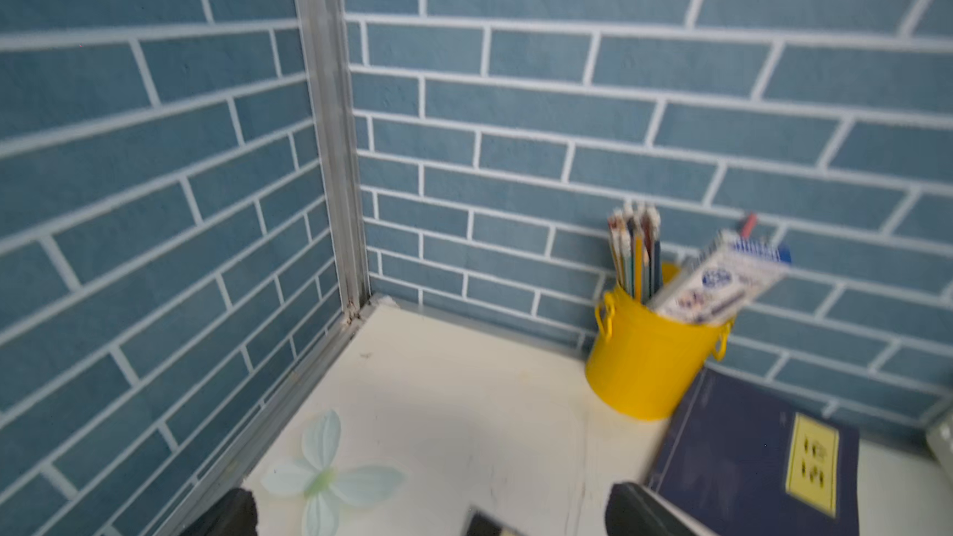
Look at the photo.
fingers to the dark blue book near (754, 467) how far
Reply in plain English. Approximately 37.1 cm.
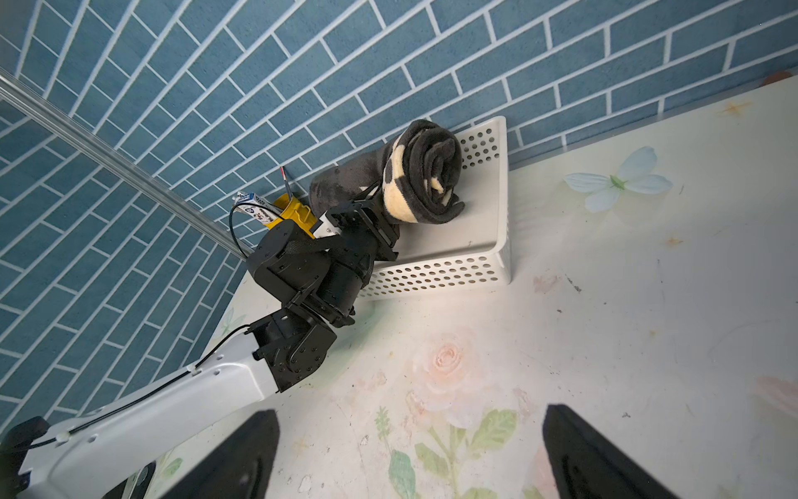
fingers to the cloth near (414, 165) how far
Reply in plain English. Approximately 30.0 cm.
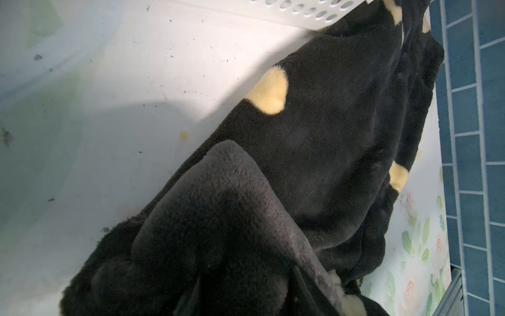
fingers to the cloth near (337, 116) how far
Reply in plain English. Approximately 13.8 cm.
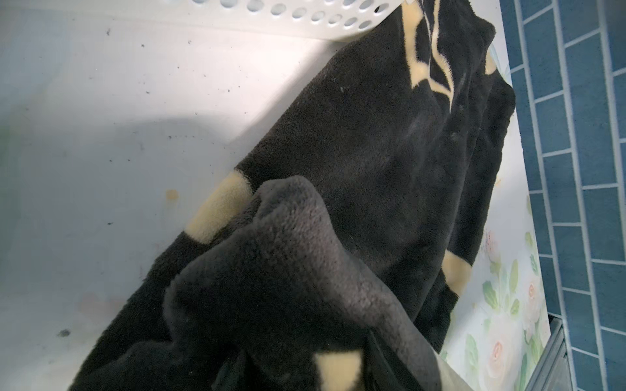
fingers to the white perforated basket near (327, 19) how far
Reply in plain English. Approximately 16.0 cm.
